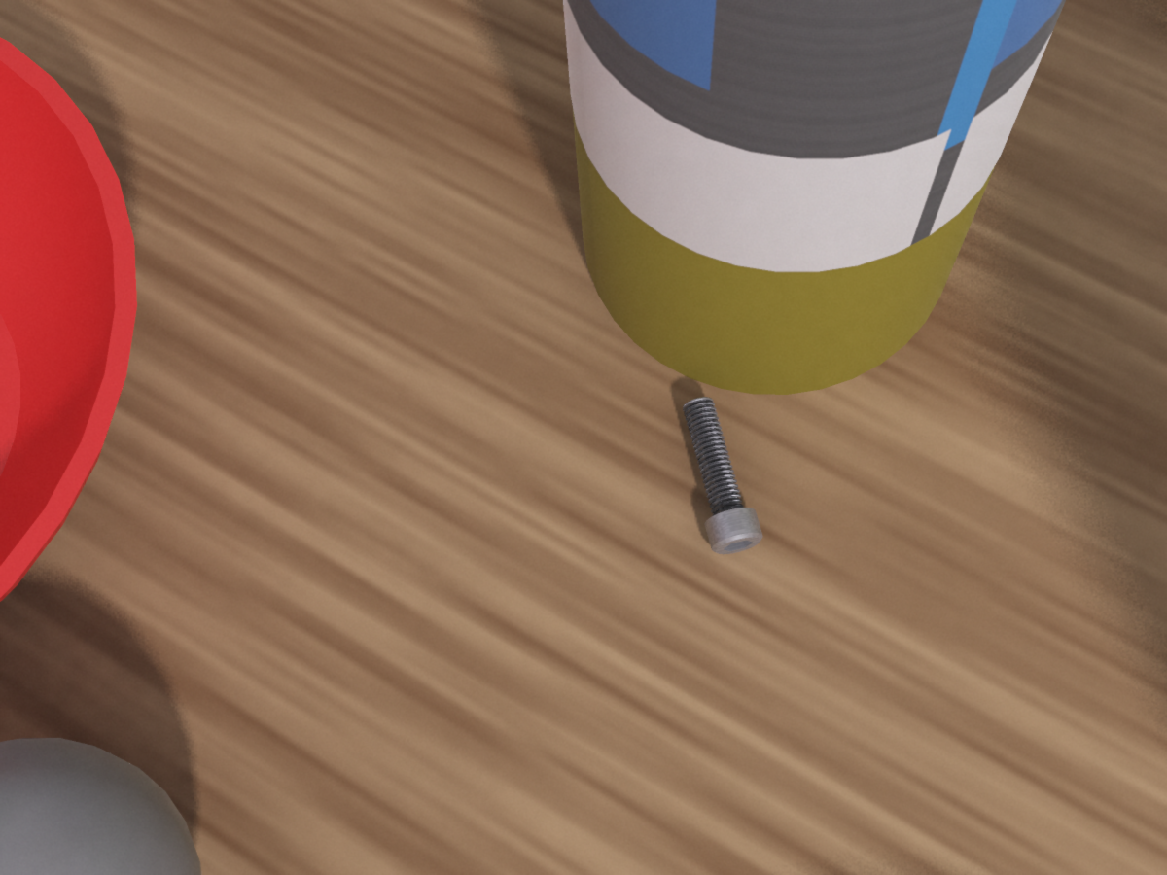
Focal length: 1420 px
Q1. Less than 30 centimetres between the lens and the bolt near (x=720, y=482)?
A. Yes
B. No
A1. A. Yes

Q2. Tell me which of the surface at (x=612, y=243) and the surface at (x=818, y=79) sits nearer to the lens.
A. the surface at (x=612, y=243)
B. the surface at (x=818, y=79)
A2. B. the surface at (x=818, y=79)

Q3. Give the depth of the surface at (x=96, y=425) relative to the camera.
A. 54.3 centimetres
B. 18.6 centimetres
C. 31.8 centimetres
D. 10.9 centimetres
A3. B. 18.6 centimetres

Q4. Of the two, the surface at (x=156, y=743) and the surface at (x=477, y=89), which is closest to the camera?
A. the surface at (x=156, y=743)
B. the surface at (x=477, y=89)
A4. A. the surface at (x=156, y=743)

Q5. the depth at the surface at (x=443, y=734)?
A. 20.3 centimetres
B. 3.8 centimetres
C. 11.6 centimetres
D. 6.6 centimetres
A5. A. 20.3 centimetres

